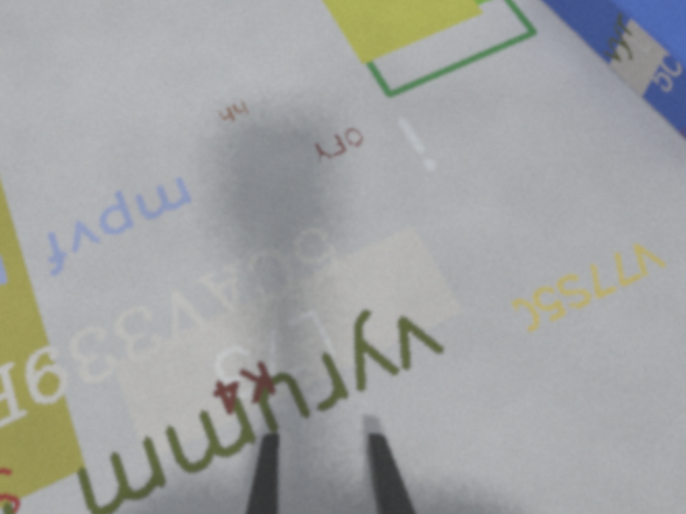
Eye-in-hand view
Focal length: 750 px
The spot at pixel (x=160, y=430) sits 17.1 centimetres from the camera.
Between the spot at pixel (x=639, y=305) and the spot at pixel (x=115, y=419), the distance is 12.3 centimetres.
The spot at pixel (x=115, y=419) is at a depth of 17.2 centimetres.
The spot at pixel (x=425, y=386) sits 17.3 centimetres from the camera.
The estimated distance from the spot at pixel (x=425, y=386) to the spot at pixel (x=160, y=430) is 6.1 centimetres.
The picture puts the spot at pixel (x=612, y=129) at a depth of 19.7 centimetres.
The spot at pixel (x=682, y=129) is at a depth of 19.3 centimetres.
